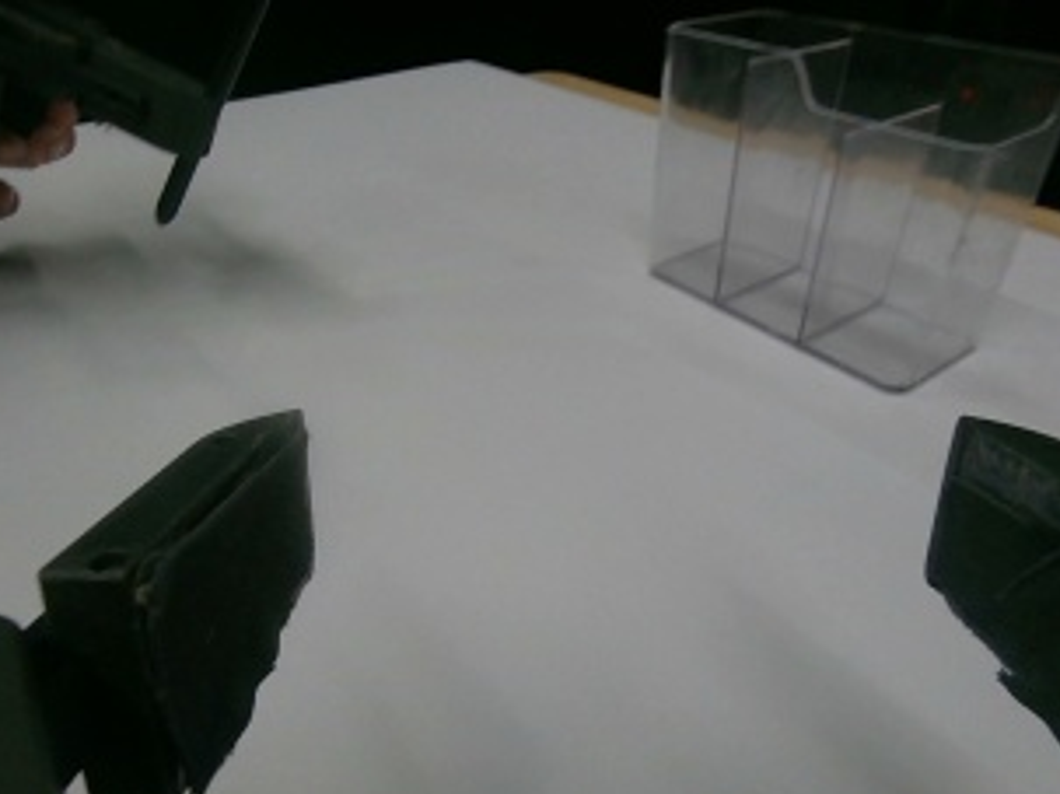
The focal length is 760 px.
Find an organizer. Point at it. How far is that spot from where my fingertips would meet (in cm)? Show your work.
Where the fingertips would meet: pixel (604, 463), depth ~ 11.2 cm
Organizer: pixel (858, 148), depth ~ 23.9 cm
Forward = object depth - fingertip depth = 23.9 - 11.2 = 12.7 cm
Right of the fingertips ~ 9.0 cm
Down from the fingertips ~ -9.2 cm
Distance = sqrt(forward**2 + right**2 + down**2) = sqrt(12.7**2 + 9.0**2 + (-9.2)**2) = 18.1 cm
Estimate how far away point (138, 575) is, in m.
0.060
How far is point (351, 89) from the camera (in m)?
0.609
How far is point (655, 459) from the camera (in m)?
0.237
